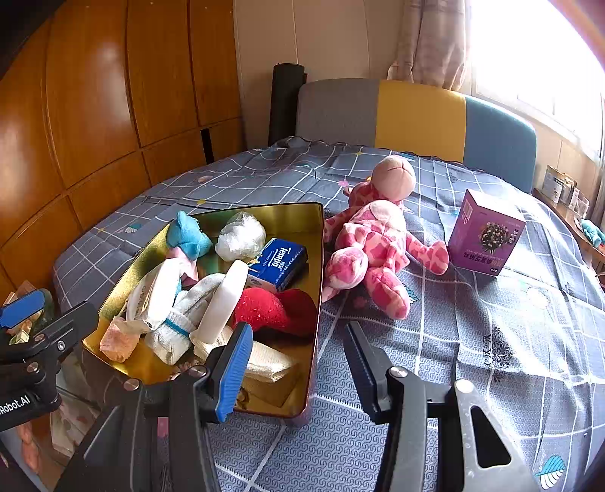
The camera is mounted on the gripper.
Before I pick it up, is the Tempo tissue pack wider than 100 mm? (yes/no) no
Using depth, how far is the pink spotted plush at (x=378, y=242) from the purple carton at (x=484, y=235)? roughly 184 mm
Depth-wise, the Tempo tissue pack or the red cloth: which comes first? the red cloth
